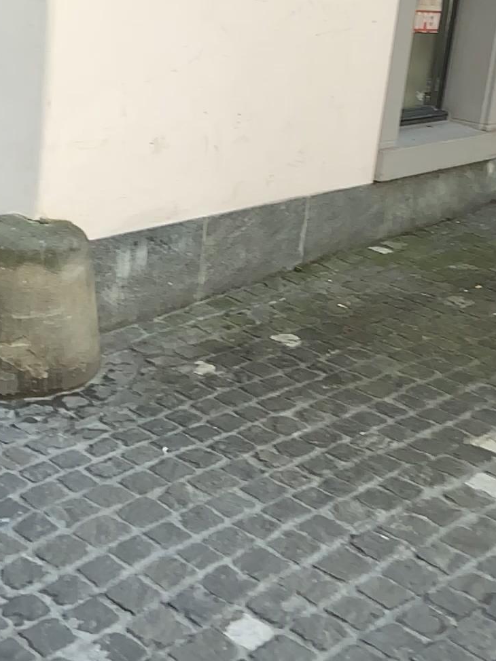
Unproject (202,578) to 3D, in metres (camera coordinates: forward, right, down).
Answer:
(2.36, -0.10, 0.52)

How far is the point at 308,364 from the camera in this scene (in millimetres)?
3488

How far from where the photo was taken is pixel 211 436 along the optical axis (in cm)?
298

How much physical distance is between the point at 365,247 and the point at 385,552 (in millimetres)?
2319

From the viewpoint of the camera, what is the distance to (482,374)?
349 centimetres

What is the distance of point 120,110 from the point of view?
3.37 m

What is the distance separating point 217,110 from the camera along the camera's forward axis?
12.2 feet

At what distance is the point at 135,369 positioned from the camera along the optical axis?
3359 millimetres

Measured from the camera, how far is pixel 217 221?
3.90 metres

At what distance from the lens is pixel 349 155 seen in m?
4.39

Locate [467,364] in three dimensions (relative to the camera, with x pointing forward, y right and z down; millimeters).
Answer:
(3562, 699, 105)

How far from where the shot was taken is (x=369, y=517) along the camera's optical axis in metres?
2.63

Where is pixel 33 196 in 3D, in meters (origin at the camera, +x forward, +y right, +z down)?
(3.23, -0.65, -0.40)
